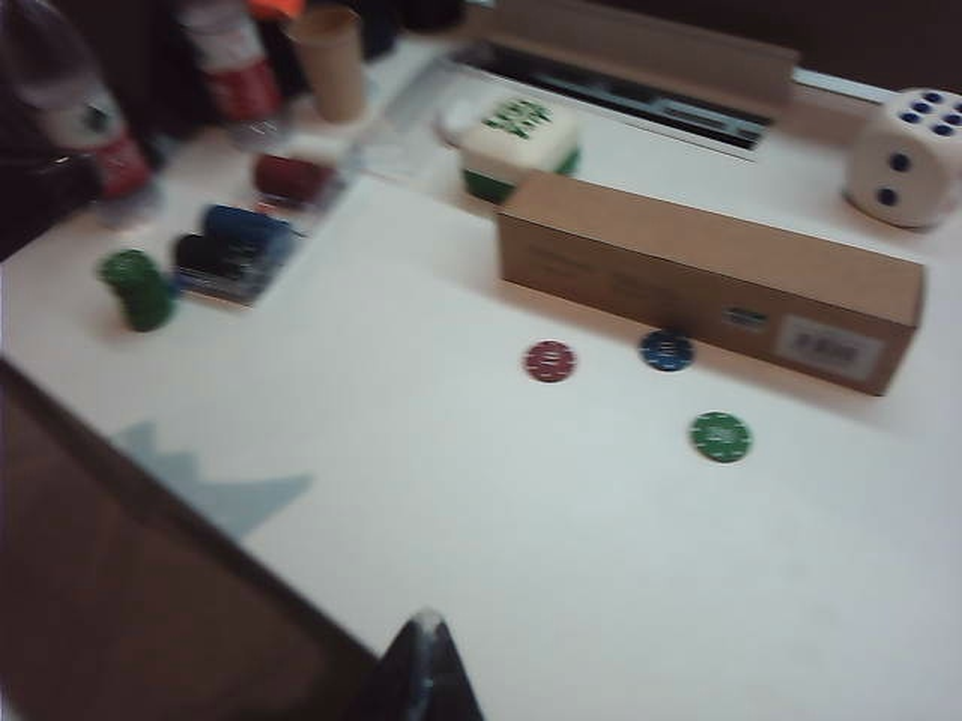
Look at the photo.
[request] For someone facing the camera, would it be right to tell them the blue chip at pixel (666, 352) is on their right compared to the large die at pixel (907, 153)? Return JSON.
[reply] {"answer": "yes"}
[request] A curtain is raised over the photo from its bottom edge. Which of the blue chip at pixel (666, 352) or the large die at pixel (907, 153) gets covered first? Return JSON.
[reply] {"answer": "the blue chip"}
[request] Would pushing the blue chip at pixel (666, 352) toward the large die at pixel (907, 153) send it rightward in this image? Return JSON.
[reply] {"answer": "yes"}
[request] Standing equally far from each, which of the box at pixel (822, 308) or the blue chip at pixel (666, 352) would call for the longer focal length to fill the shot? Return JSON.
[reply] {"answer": "the blue chip"}
